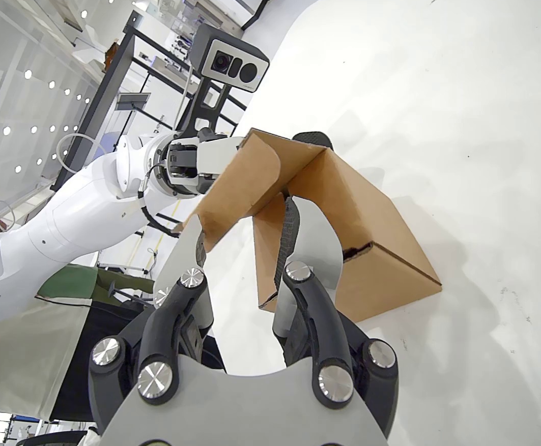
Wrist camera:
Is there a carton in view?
yes
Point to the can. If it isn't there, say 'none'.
none
